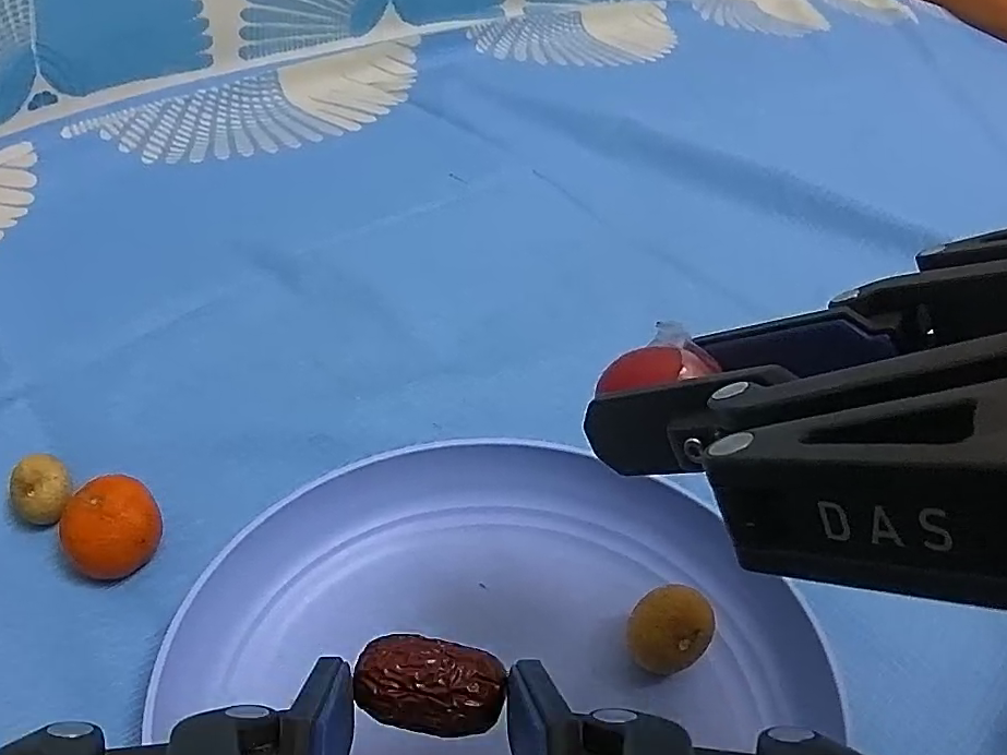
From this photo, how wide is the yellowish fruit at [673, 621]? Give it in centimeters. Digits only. 2.8
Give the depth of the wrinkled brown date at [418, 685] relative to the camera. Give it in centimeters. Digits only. 14.3
